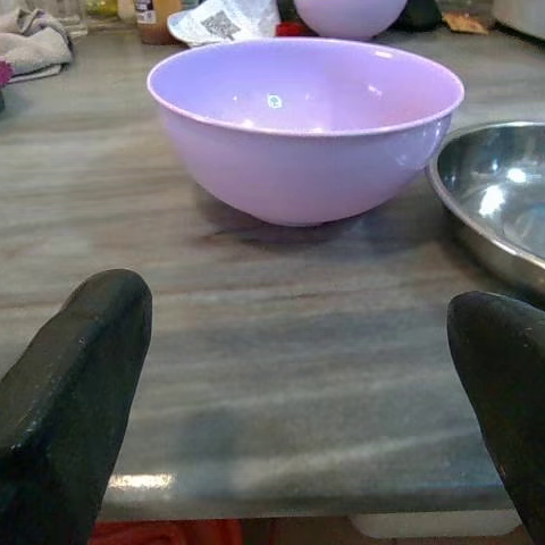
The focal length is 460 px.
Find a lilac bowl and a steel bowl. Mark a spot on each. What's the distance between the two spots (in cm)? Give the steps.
Lilac bowl: pixel (290, 150), depth ~ 16.4 cm
Steel bowl: pixel (537, 193), depth ~ 23.9 cm
Difference in the image plane ~ 13.2 cm
Depth difference = 23.9 - 16.4 = 7.5 cm
Straight-line distance = sqrt(difference in the image plane**2 + depth difference**2) = sqrt(13.2**2 + 7.5**2) = 15.2 cm
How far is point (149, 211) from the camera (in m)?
0.242
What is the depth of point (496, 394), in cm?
8.1
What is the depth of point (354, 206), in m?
0.201
